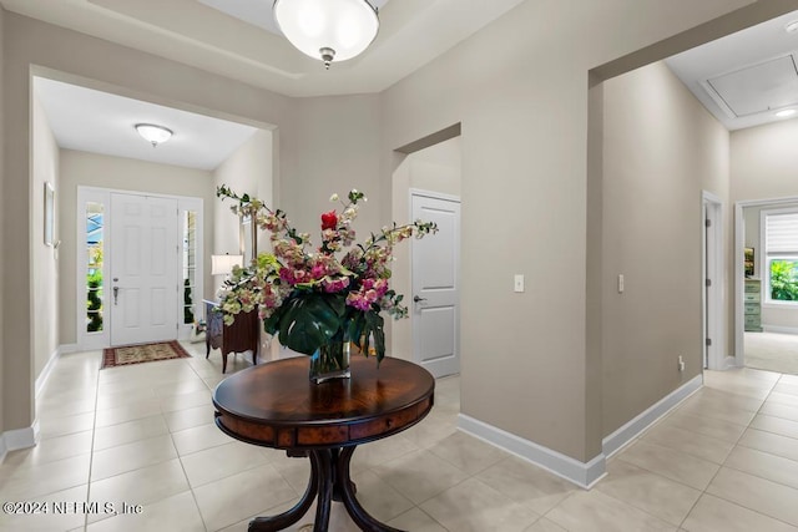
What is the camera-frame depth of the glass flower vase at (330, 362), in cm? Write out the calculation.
Opposite edges: (309, 379), (349, 342)
Actual size across the view ≈ 23.2 cm
Apparent size = √((349 − 309)² + (379 − 342)²) = 54 px
Focal length ≈ 370 px
Distance = focal length × actual size / apparent size = 370 × 23.2 / 54 = 159.0 cm
